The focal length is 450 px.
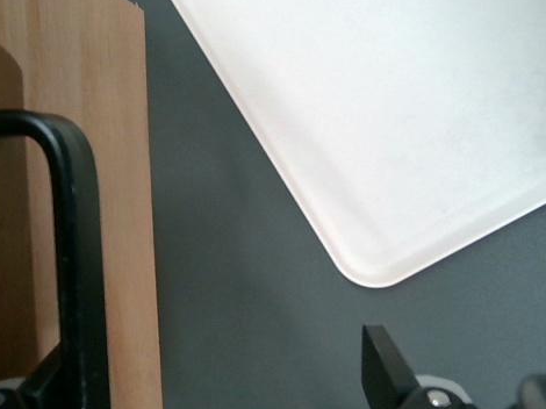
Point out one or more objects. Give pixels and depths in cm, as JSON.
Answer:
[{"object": "thin black bar handle", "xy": [74, 250], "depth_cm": 11.2}, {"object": "cream tray", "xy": [401, 76], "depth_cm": 34.6}]

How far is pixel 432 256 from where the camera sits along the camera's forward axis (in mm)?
357

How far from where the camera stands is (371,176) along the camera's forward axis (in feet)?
1.183

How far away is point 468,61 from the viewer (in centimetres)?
33.5

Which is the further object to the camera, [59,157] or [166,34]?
[166,34]

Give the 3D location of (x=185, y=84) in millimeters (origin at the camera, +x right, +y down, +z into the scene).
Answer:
(-77, -106, 386)

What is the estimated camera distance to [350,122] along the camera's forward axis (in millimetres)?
359

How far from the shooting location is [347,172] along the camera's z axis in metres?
0.364

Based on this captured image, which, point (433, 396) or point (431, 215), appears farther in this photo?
point (431, 215)

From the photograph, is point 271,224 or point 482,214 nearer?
point 482,214

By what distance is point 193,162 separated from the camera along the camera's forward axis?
0.394 meters

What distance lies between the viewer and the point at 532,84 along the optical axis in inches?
12.92

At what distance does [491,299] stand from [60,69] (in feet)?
1.107

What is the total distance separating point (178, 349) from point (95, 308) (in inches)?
12.78

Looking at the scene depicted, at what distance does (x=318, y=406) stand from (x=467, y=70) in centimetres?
30.2

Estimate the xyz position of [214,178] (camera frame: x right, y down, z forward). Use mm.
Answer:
(-52, -23, 392)

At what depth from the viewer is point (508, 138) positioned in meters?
0.336

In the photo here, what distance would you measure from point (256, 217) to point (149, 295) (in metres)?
0.161
